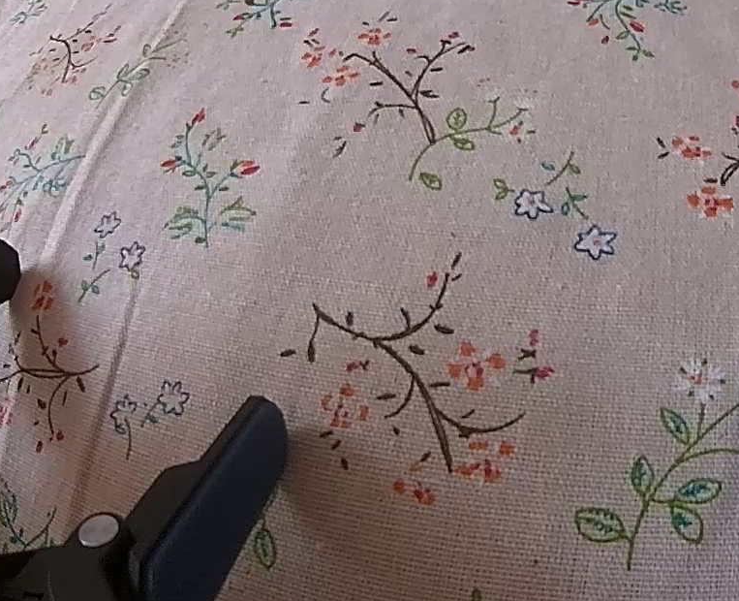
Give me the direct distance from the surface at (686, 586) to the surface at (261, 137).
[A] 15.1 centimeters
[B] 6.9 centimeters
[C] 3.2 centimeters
A
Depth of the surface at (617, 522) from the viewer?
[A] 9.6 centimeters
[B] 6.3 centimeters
A
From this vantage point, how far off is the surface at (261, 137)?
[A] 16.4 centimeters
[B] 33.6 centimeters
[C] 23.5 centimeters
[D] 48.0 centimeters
A
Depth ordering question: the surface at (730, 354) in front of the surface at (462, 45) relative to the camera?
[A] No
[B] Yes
B
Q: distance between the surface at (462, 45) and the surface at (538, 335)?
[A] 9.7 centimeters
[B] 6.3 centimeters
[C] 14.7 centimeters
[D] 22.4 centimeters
A
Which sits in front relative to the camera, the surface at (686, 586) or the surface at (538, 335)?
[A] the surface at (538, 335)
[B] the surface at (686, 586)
B
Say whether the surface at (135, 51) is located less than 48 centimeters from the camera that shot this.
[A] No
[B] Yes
B
